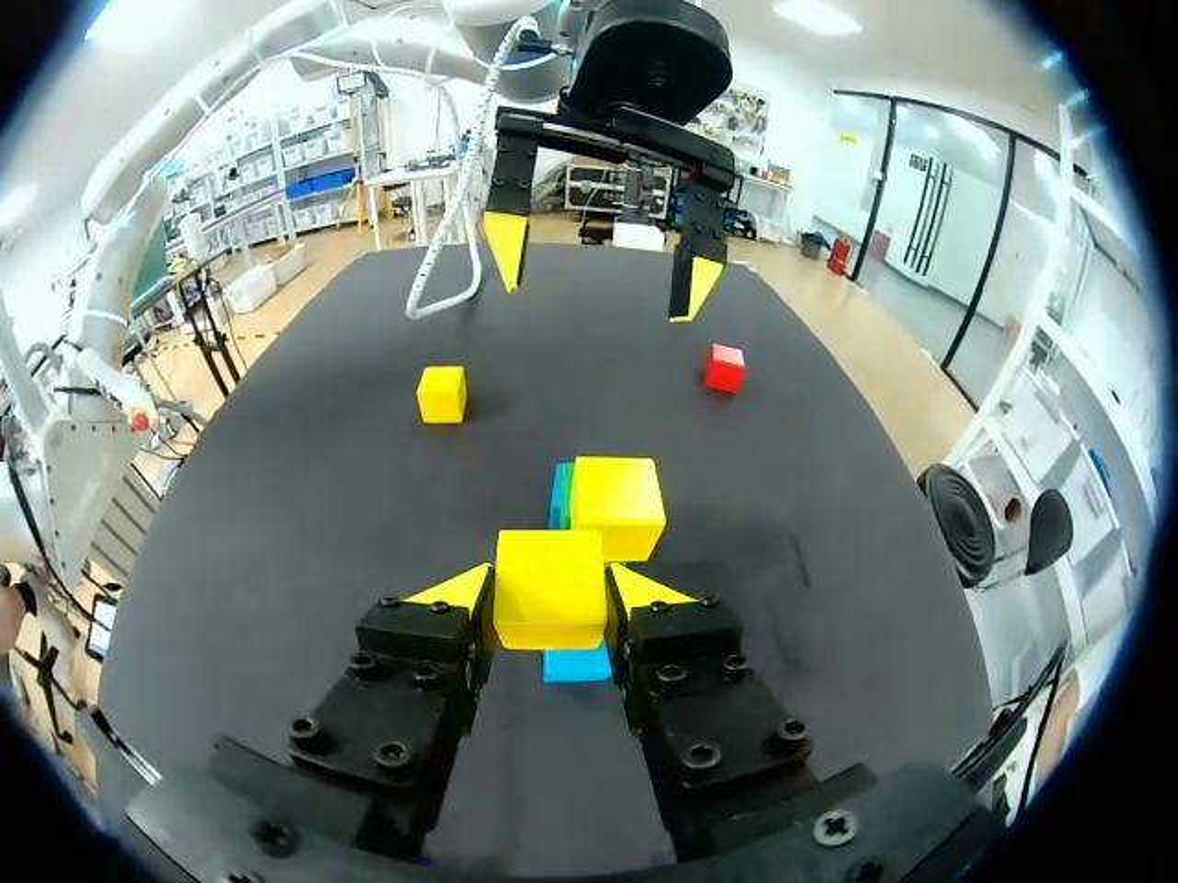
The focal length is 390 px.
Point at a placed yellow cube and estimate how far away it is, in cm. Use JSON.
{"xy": [617, 506], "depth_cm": 12.9}
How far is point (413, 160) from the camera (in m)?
1.976
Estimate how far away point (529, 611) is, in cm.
9.1
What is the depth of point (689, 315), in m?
0.188
